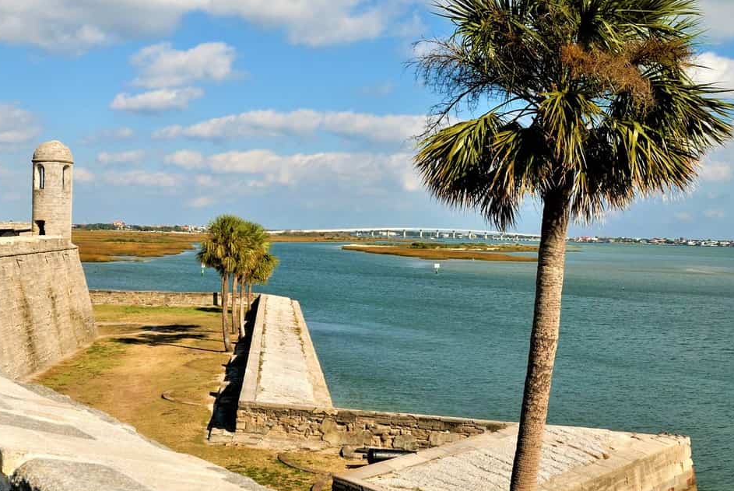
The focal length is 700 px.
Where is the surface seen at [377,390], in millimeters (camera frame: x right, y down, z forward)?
(467, 6278, 30333)

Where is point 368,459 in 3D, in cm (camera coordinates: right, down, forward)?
(4, 526, 1718)

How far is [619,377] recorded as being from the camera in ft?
117

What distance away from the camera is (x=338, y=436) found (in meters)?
18.3

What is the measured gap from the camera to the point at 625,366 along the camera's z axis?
38862mm

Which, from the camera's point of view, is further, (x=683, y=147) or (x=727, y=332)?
(x=727, y=332)

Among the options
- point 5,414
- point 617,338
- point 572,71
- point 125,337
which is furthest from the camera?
point 617,338

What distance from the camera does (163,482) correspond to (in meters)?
2.97

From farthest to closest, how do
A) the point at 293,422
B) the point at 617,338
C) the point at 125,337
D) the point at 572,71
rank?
the point at 617,338 > the point at 125,337 > the point at 293,422 > the point at 572,71

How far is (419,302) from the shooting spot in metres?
72.4

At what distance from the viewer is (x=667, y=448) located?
693 inches

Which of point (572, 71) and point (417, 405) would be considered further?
point (417, 405)

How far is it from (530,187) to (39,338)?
927 inches

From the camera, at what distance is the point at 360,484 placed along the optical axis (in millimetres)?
12508

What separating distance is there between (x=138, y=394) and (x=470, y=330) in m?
32.2

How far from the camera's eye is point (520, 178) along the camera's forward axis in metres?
8.50

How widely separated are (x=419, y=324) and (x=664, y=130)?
46.5 metres

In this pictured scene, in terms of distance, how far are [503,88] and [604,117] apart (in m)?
1.26

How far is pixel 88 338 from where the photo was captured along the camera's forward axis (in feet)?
110

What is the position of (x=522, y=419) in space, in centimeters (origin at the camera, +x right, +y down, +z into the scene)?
(198, 221, 896)

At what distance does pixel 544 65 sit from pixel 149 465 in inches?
276

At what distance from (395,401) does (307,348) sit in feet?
19.2
